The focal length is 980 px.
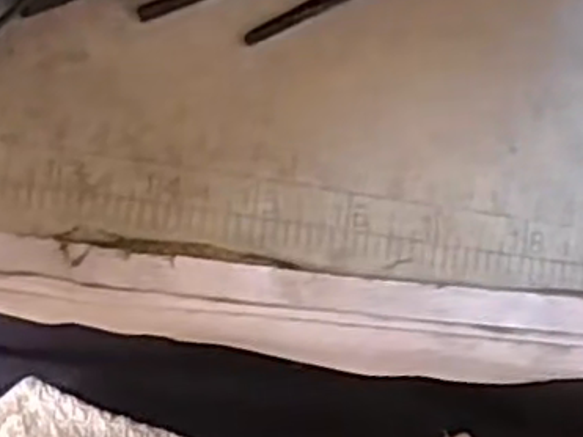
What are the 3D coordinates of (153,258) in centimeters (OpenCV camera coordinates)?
(-3.5, 1.0, 24.9)

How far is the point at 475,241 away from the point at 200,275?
7.6 cm

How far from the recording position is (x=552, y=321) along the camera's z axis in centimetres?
26.8

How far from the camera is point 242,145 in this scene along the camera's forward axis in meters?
0.258

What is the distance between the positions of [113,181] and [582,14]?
13.6 centimetres

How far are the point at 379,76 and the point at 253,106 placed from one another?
35 millimetres

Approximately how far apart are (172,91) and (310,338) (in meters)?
0.074

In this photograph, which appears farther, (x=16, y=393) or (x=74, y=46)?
(x=16, y=393)

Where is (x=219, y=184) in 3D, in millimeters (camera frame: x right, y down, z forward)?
(-19, -9, 257)

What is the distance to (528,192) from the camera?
0.883 ft

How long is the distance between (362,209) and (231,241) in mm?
36

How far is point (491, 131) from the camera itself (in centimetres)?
26.8

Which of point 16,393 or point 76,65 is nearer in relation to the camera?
point 76,65

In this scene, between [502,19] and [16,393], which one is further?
[16,393]

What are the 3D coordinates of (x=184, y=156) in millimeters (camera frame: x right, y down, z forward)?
(-28, -16, 256)

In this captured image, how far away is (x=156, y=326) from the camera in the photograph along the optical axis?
250mm

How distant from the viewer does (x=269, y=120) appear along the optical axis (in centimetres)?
25.9

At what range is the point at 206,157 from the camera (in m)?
0.256

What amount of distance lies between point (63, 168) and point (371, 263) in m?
0.084

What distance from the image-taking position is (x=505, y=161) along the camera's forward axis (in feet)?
0.880

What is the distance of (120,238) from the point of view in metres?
0.254
